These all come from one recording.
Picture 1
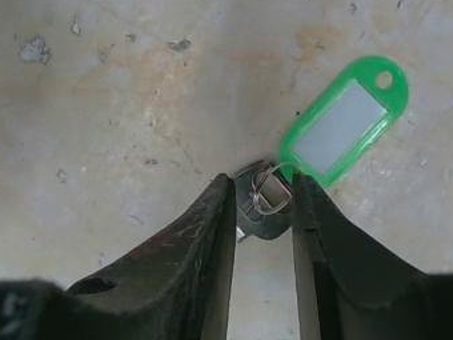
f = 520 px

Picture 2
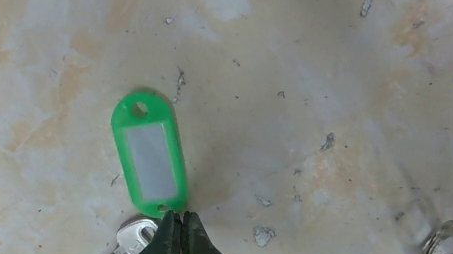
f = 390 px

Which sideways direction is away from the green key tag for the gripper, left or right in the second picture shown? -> Right
